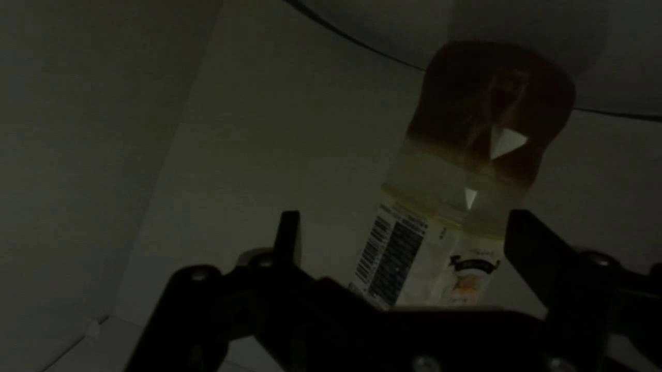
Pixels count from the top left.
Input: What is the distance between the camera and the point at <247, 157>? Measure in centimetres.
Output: 35.7 centimetres
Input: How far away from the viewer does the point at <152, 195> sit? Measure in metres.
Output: 0.370 metres
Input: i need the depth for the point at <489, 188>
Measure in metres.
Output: 0.173 metres
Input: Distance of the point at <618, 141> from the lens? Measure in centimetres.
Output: 34.7 centimetres
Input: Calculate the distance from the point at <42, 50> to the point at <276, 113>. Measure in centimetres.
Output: 18.3 centimetres
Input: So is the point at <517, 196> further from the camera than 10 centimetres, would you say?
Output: yes
